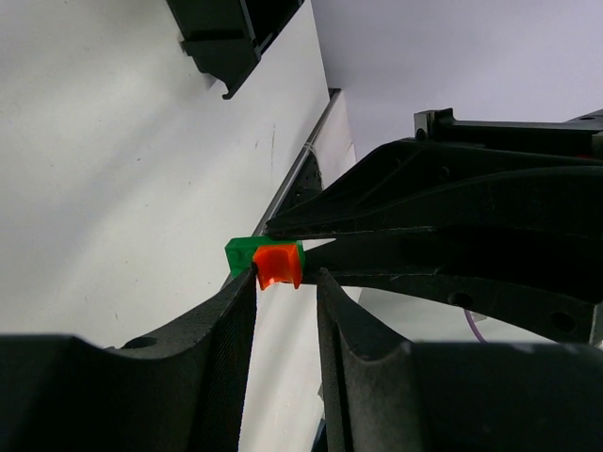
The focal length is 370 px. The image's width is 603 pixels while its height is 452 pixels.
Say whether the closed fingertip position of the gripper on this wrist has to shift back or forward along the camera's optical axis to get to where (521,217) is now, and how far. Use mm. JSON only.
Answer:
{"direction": "back", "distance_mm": 32}

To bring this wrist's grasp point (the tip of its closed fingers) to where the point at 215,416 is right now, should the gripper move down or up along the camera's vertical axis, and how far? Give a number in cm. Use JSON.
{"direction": "down", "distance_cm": 2.1}

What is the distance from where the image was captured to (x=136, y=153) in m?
0.317

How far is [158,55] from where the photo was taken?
326 millimetres

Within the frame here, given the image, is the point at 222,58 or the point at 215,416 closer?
the point at 215,416

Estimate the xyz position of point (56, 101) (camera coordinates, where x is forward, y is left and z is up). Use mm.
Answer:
(250, 168, 87)

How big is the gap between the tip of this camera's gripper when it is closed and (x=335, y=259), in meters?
0.022

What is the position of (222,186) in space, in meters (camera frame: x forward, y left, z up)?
(0.437, 0.092, 0.049)

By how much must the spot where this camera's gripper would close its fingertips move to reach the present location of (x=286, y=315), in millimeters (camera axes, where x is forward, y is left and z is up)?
(512, 18, -139)

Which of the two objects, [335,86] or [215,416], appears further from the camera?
[335,86]

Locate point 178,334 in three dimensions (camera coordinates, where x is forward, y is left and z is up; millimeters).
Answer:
(80, 26, -23)

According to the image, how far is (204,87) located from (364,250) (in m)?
0.310

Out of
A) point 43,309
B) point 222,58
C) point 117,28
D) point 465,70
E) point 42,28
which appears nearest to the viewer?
point 42,28

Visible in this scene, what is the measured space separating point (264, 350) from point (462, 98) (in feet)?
1.870

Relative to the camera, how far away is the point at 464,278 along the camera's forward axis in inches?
5.40

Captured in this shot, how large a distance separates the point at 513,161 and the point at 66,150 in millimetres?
278

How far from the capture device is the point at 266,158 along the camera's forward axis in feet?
1.705

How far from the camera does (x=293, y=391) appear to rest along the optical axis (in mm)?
731

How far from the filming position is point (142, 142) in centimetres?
32.2

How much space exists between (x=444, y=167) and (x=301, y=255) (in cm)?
7.0

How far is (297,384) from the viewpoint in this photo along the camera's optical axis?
2.458 feet

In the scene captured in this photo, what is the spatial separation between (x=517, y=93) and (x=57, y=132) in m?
0.686

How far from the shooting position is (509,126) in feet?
0.474

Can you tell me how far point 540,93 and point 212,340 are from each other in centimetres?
73.5

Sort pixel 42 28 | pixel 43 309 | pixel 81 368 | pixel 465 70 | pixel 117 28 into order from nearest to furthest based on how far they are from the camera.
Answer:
1. pixel 81 368
2. pixel 42 28
3. pixel 43 309
4. pixel 117 28
5. pixel 465 70

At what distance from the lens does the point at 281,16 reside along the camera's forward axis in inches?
15.92
